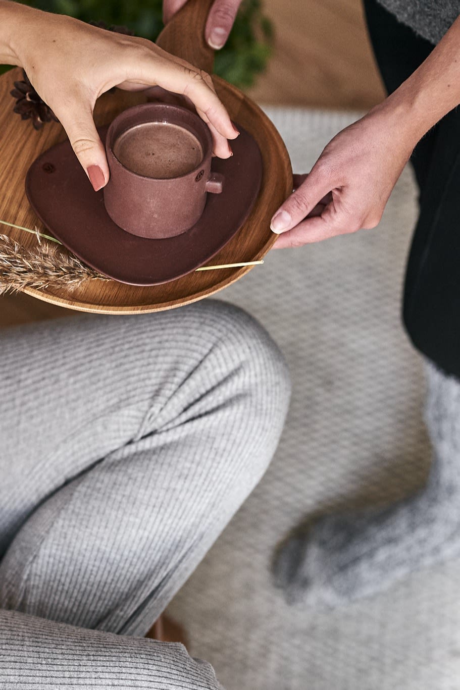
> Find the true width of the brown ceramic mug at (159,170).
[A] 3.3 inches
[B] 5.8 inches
A
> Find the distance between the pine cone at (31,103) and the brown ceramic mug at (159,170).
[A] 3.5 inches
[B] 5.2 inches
B
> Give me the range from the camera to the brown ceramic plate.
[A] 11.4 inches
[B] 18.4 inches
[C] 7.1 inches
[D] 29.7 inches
D
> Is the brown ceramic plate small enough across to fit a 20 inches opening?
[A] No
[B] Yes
B
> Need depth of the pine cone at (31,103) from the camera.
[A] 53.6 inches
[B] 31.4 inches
B
